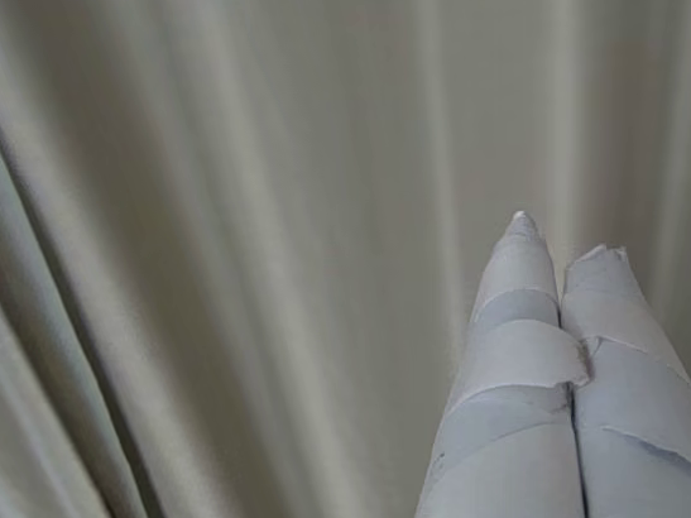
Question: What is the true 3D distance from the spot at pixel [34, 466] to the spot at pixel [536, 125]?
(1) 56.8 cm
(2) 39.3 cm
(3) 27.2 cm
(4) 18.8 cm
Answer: 1

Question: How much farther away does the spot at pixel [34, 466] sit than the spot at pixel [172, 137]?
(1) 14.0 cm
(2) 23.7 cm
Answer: 2

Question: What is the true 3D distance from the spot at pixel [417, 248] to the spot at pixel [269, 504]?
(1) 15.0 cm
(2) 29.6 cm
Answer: 2

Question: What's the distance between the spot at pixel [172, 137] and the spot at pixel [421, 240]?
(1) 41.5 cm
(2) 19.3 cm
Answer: 2

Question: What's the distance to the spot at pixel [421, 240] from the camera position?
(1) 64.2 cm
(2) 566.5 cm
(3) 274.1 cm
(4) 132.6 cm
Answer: 1

